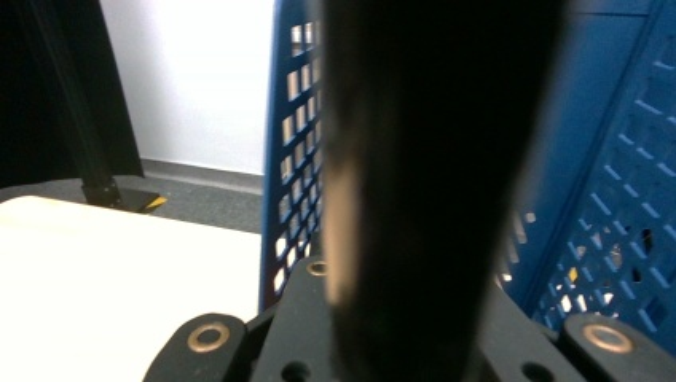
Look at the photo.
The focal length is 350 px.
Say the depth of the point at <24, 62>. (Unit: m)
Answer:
1.185 meters.
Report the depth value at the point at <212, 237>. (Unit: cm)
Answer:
Somewhere near 42.2 centimeters.
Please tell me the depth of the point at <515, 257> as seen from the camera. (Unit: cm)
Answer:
I'd estimate 25.6 centimeters.
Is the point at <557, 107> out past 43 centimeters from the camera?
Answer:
No.
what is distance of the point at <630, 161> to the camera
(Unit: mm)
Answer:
I'd estimate 172 millimeters.
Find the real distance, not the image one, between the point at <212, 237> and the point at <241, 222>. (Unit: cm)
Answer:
~105.7 centimeters
